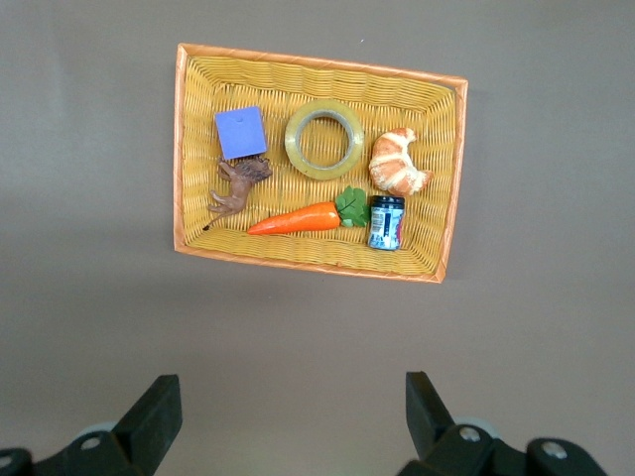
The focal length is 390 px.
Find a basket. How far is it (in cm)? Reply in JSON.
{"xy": [219, 79], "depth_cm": 54.9}
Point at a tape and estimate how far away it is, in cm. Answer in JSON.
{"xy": [320, 108], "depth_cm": 53.7}
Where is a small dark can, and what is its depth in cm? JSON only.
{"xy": [387, 208], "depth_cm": 55.6}
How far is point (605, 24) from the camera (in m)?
0.558
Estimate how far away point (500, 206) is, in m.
0.594
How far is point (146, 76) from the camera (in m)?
0.566
